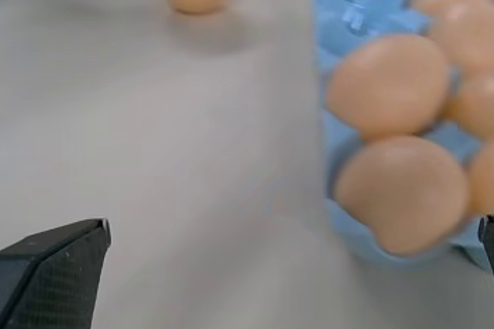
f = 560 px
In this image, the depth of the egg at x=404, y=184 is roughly 7.3 in.
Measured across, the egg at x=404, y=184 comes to 1.6 in.
